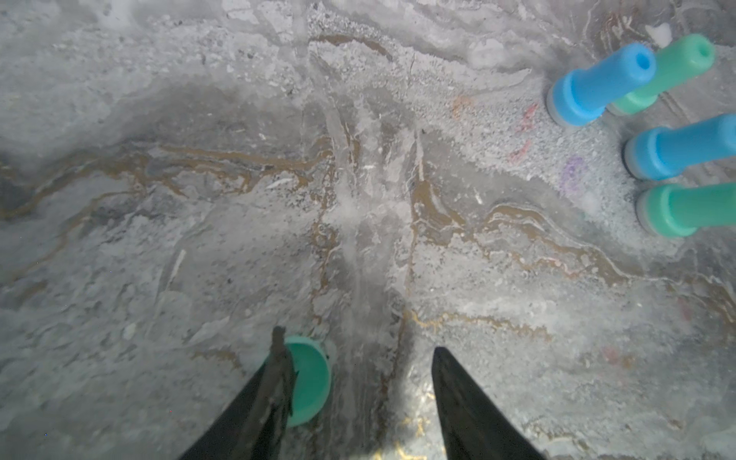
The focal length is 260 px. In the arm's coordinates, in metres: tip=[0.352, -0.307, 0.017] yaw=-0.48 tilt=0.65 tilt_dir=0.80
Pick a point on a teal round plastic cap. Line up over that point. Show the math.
Teal round plastic cap: at (311, 378)
Spot straight below the gripper: (359, 356)
Error right in the image ≈ -0.019 m
Error up in the image ≈ -0.003 m
Image right, in the arm's axes = (cos(yaw), sin(yaw)) = (cos(-0.48), sin(-0.48)) = (0.887, -0.462)
Image up, in the arm's axes = (-sin(yaw), cos(yaw)) = (0.462, 0.887)
Move = error right × image right + error up × image up = -0.019 × (0.887, -0.462) + (-0.003) × (0.462, 0.887) = (-0.018, 0.006) m
New position = tip + move = (0.352, -0.307) + (-0.018, 0.006) = (0.334, -0.301) m
Length of the move = √((-0.018)² + 0.006²) = 0.019 m
Lined up to begin with (within 0.02 m)? 0.019 < 0.02, so yes
